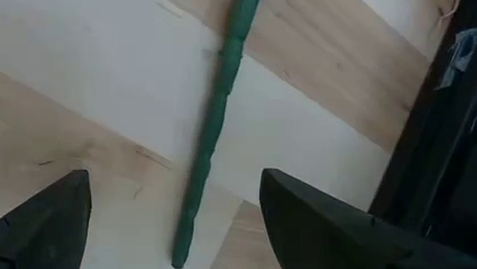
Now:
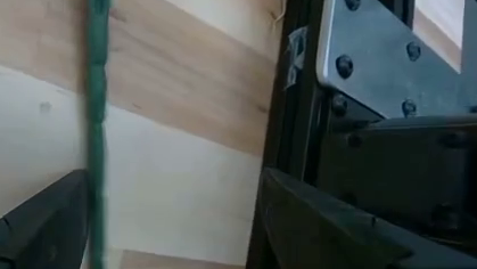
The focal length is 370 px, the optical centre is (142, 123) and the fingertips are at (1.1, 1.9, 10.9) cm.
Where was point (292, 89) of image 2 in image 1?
[445, 91]
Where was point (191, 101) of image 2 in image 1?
[335, 80]
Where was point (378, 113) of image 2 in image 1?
out of view
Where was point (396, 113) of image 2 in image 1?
out of view
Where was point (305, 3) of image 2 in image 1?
out of view
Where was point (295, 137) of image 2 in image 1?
[438, 140]
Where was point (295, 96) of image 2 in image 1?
[447, 99]
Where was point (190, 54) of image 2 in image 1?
[345, 35]
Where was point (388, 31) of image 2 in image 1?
out of view
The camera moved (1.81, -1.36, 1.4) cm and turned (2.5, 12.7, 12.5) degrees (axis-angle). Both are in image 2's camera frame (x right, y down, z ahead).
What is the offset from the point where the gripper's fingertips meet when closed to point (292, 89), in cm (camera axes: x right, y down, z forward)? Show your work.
In image 1: (445, 91)
Lens distortion: small
Without the rotation = (445, 91) rotated by (-2.5, -12.7, -12.5) degrees = (317, 63)
Shift in y = 63 - 89 = -26 px
Pixels from centre = 63 - 123 = -60 px
Depth = (focal length × move down - pixels from centre × move ahead) / shift = (370 × (-1.36) - (-60) × 1.4) / (-26) = (-503.2 - (-84)) / (-26) = -419.2 / (-26) = 16.1 cm
Right of the camera = (x - centre x) × depth / focal length = (292 - 142) × 16.1 / 370 = 6.5 cm
Down from the camera = (y - centre y) × depth / focal length = (89 - 123) × 16.1 / 370 = -1.5 cm
From the fingertips = (right, down, depth) - fingertips = (6.5, -1.5, 16.1) - (1.1, 1.9, 10.9) = (5.4, -3.4, 5.2) cm
Would closing now pinch that exact spot? no
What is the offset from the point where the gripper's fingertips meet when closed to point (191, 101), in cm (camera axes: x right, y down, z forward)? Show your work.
In image 1: (335, 80)
Lens distortion: small
Without the rotation = (335, 80) rotated by (-2.5, -12.7, -12.5) degrees = (229, 70)
Shift in x = 229 - 191 = 38 px
Pixels from centre = 229 - 142 = 87 px
Depth = (focal length × move right - pixels from centre × move ahead) / shift = (370 × 1.81 - 87 × 1.4) / 38 = (669.7 - 121.8) / 38 = 547.9 / 38 = 14.4 cm
Right of the camera = (x - centre x) × depth / focal length = (191 - 142) × 14.4 / 370 = 1.9 cm
Down from the camera = (y - centre y) × depth / focal length = (101 - 123) × 14.4 / 370 = -0.9 cm
From the fingertips = (right, down, depth) - fingertips = (1.9, -0.9, 14.4) - (1.1, 1.9, 10.9) = (0.8, -2.8, 3.5) cm
Would closing now pinch that exact spot? no
